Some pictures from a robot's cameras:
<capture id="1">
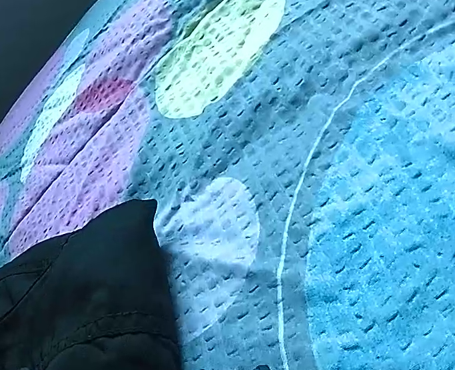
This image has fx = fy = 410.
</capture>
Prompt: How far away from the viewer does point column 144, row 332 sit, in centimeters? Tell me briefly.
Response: Roughly 14.2 cm.

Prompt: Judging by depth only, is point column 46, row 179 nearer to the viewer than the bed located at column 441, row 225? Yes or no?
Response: no

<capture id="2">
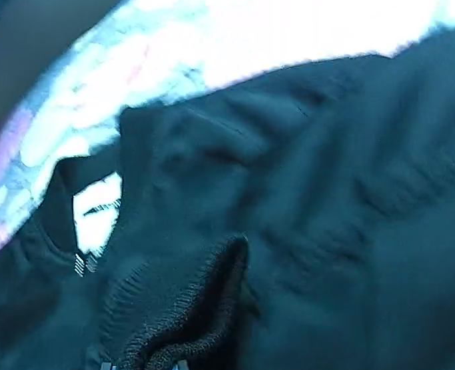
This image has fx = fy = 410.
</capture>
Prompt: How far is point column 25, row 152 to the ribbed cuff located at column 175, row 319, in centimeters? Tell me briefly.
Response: I'd say 44.4 cm.

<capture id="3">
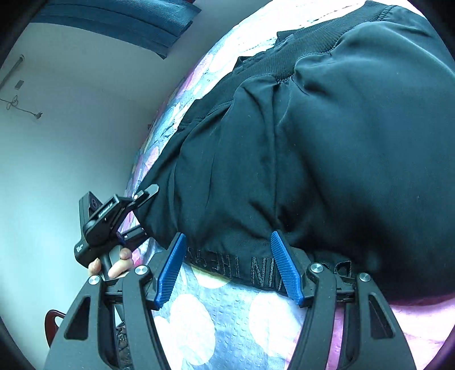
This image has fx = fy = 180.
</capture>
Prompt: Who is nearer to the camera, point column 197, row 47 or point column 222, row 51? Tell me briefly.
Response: Point column 222, row 51, I think.

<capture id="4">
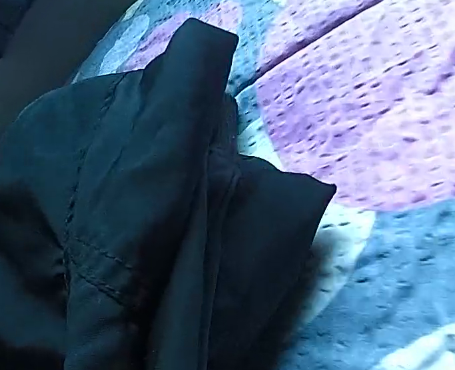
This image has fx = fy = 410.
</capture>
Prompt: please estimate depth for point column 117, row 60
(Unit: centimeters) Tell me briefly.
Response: That's 53.0 cm.

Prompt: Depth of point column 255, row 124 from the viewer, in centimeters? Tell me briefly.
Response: 23.0 cm.

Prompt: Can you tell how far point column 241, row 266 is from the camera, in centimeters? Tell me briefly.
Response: 12.6 cm or so.

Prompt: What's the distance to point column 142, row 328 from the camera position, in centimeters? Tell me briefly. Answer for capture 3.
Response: 3.9 cm from the camera.

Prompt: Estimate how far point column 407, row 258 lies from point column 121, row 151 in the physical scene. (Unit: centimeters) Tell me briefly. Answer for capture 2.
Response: My estimate is 22.4 cm.

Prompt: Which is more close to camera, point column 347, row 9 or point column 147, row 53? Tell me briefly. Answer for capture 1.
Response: It looks like point column 347, row 9 is nearer.

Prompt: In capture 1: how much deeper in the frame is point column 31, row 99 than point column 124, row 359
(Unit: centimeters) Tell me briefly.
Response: Roughly 31.9 cm farther from the camera.

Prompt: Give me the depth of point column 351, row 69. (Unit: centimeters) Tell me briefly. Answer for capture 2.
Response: Roughly 21.2 cm.

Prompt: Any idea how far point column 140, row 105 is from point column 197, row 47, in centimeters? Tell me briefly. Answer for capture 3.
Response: ~69.0 cm

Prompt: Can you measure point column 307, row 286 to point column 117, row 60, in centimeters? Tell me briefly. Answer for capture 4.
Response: About 46.3 cm, straight-line.

